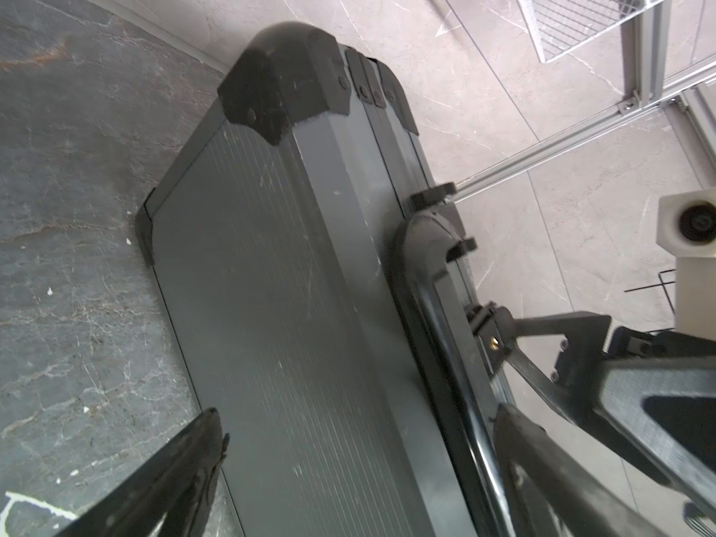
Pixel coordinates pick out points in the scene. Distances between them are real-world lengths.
1. What's the length of the vector from point (566,229) to point (573,123)?
About 0.22 m.
2. From where the camera stands, is point (331,159) or point (573,123) closer?
Point (331,159) is closest.
3. From where the camera sits, does point (566,229) lie nearer than point (287,358)?
No
4. Could you estimate how far point (477,425) is from the camera?
Close to 0.11 m.
5. What distance is point (519,219) from the camera at?
I'd say 0.75 m.
6. Estimate depth: point (525,265).
0.73 m.
7. Taking depth into account, what's the distance between point (477,425) and point (525,265)?
They're about 0.73 m apart.
